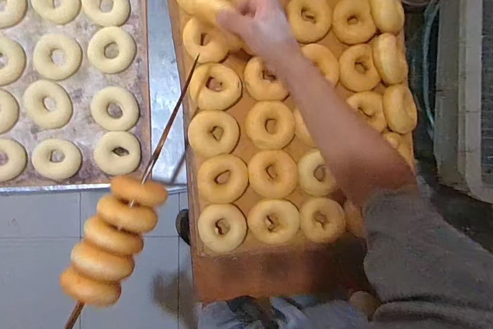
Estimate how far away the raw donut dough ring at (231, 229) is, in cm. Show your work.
Edges: (197, 228), (247, 228)
True span ≈ 8.8 cm
Span in pixels = 247 - 197 = 50 px
Focal length ≈ 340 px
Distance from the camera = focal length * true span / span in pixels = 340 * 8.8 / 50 = 59.8 cm
